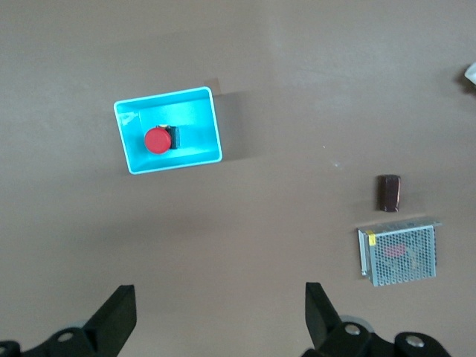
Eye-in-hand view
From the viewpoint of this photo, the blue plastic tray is 47.8 cm away.
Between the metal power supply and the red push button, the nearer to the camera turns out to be the red push button.
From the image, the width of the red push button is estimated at 3.7 cm.
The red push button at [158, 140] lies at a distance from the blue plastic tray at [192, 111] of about 9.5 cm.
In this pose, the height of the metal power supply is 3.2 cm.
